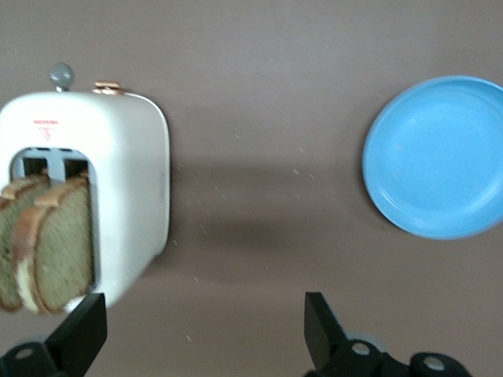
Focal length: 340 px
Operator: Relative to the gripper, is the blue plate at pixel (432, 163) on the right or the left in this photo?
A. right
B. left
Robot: A
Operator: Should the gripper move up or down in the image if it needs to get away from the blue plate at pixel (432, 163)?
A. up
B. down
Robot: B
